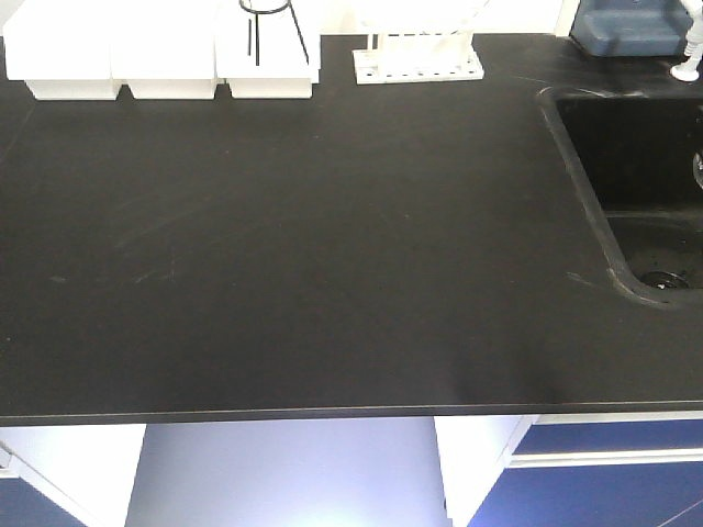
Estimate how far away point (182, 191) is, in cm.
75.6
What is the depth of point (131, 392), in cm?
56.0
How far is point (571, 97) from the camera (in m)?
0.918
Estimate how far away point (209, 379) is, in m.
0.569
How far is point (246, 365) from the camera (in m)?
0.580
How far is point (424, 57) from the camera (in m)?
0.926
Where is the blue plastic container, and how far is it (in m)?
(599, 27), 0.966 m
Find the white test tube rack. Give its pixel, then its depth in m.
(398, 51), 0.917 m
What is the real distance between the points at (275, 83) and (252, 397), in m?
0.525
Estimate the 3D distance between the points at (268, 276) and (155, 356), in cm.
15.7
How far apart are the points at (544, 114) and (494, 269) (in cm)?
35.8
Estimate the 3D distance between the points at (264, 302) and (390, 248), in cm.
17.3
